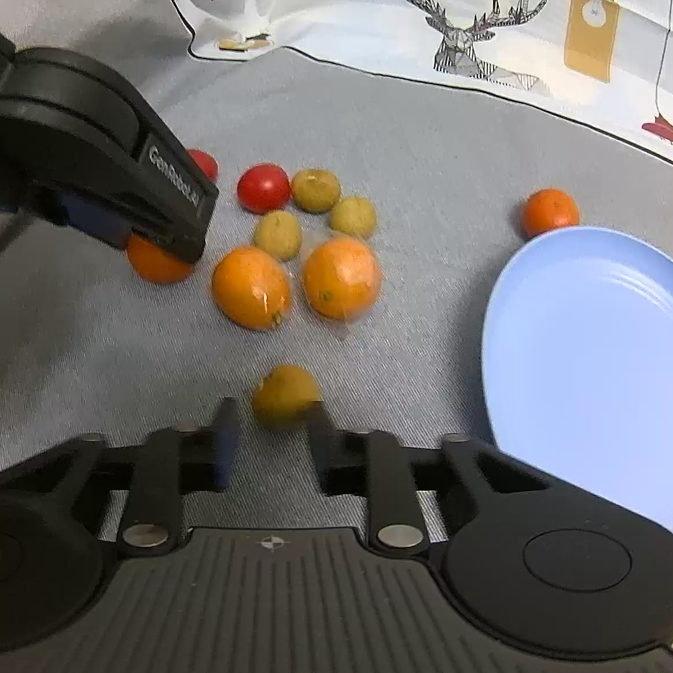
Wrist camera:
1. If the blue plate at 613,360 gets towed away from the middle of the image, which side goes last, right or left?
left
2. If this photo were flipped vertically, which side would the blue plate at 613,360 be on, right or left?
right
